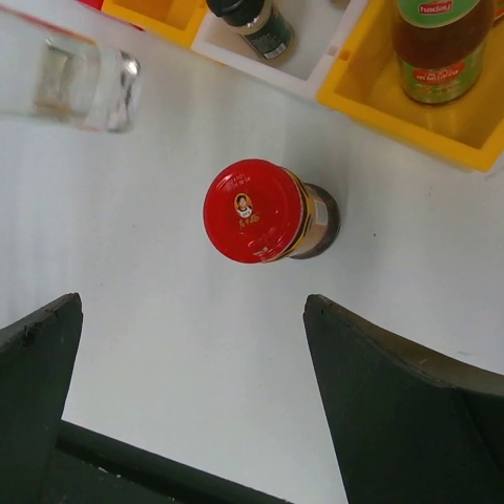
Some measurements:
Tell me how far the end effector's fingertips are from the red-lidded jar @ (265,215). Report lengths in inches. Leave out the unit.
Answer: 4.6
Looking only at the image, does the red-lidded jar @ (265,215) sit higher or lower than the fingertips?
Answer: higher
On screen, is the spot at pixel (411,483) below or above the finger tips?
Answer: below
